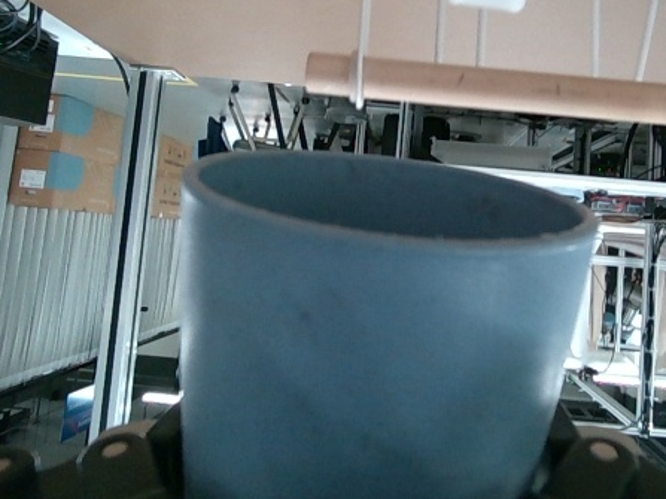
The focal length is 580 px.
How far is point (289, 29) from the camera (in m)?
0.65
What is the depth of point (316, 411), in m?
0.08
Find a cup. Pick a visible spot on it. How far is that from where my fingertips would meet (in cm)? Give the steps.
Where the fingertips would meet: at (373, 402), depth ~ 16.4 cm
Cup: at (374, 341), depth ~ 7.6 cm
Forward = object depth - fingertip depth = 7.6 - 16.4 = -8.8 cm
Right of the fingertips ~ 0.6 cm
Down from the fingertips ~ -4.1 cm
Total distance = sqrt(forward**2 + right**2 + down**2) = sqrt((-8.8)**2 + 0.6**2 + (-4.1)**2) = 9.7 cm
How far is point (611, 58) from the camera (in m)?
0.66
